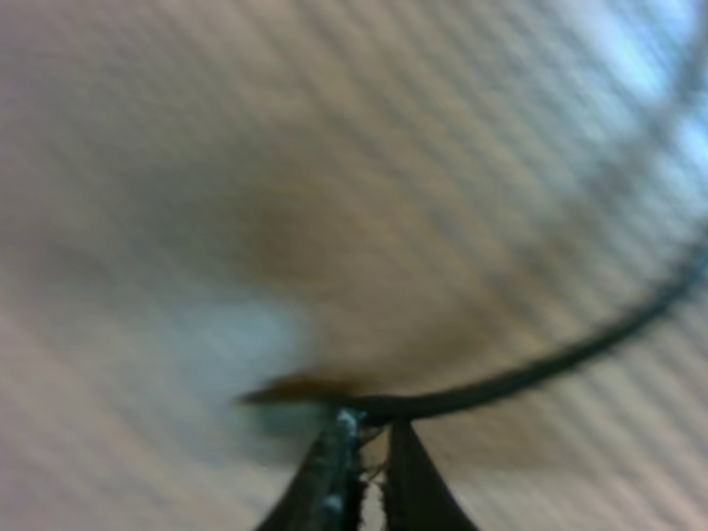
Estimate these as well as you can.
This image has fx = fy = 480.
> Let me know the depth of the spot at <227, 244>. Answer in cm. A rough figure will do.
12 cm.
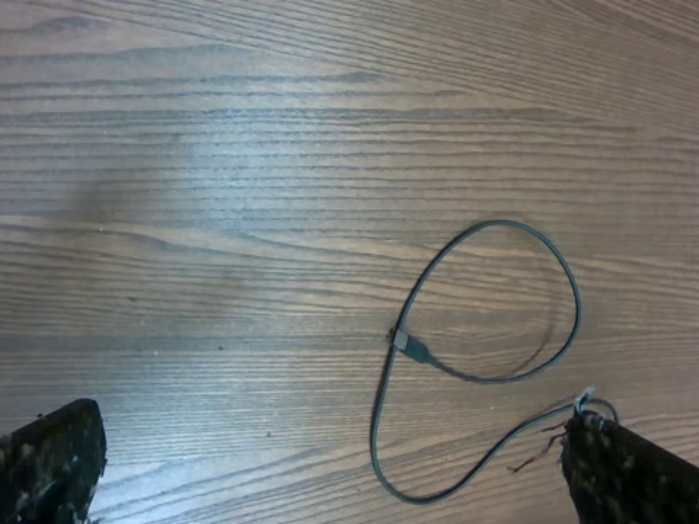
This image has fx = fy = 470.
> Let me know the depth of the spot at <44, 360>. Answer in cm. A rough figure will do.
29 cm.
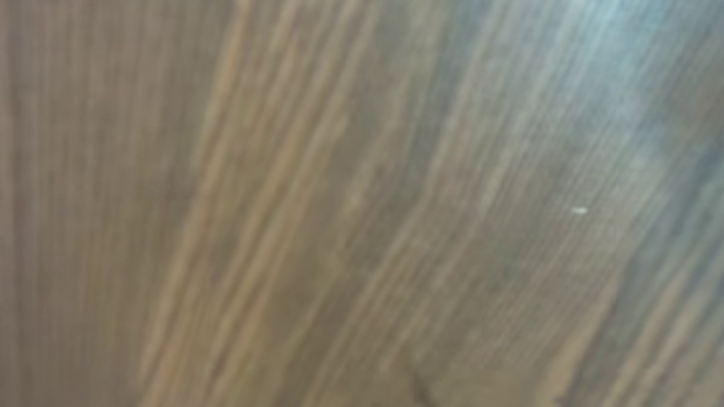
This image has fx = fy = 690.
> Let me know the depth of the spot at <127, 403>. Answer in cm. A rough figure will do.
38 cm.
